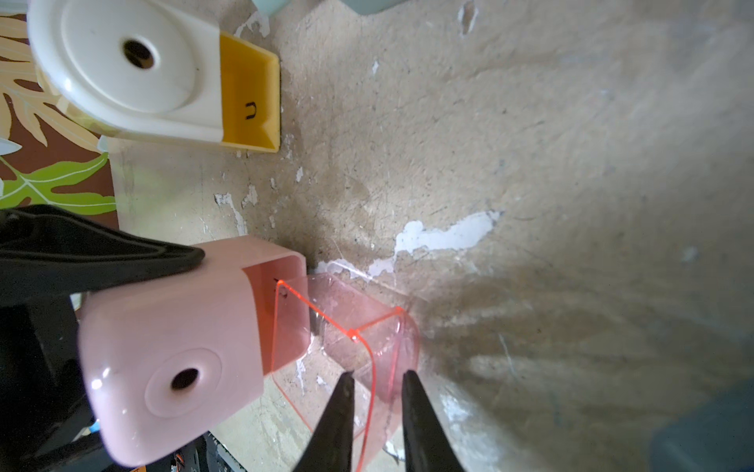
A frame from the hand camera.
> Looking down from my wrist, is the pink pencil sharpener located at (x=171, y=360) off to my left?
yes
